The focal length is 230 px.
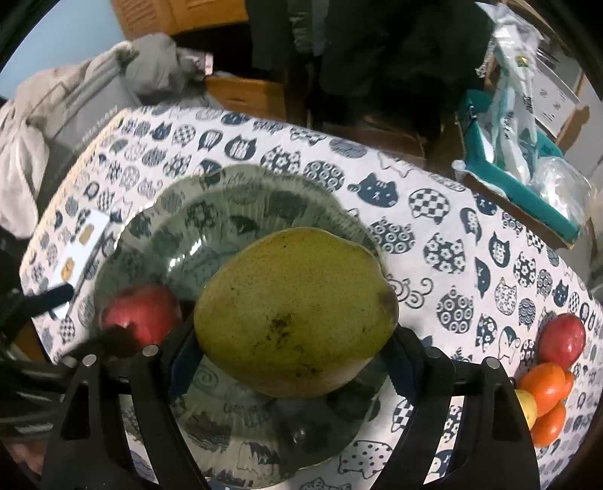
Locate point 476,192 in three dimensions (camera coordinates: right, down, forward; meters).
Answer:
(0.195, -0.054, 0.184)

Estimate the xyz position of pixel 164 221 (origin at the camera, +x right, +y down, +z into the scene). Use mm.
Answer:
(-137, -25, 225)

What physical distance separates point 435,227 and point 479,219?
0.207 ft

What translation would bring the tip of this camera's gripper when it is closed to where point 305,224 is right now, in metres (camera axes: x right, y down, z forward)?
(0.011, -0.054, 0.078)

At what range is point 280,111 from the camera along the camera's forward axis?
2.084 ft

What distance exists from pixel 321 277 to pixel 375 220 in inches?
5.67

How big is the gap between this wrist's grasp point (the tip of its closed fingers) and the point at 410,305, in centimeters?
9.3

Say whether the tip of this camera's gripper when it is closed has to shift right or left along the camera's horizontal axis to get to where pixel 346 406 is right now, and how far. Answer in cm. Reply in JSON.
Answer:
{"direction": "right", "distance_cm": 3.8}

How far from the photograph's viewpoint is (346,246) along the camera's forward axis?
8.1 centimetres

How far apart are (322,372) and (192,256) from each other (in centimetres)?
18.6

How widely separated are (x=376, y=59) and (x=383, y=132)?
11.53 inches

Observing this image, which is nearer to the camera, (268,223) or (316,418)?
(316,418)

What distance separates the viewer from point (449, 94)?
0.309 metres

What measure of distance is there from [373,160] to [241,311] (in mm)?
203

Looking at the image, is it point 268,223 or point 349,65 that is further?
point 349,65

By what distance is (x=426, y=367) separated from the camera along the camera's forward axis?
0.210 feet

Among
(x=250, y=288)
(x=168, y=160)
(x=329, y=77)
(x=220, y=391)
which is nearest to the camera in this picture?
(x=250, y=288)

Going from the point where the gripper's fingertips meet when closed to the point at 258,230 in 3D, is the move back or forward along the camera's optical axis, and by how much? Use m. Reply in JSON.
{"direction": "forward", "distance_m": 0.088}

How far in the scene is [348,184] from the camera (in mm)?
215

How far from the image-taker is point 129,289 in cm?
14.8

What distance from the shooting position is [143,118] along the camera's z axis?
29.6 centimetres

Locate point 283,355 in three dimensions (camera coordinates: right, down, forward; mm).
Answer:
(-2, 35, 67)

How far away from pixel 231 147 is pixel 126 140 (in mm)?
220

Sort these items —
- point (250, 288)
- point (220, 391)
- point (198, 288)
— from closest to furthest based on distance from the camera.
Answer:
point (250, 288) < point (220, 391) < point (198, 288)

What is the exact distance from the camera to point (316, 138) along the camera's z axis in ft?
0.759

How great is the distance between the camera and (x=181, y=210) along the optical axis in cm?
23.0

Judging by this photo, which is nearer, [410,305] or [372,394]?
[372,394]
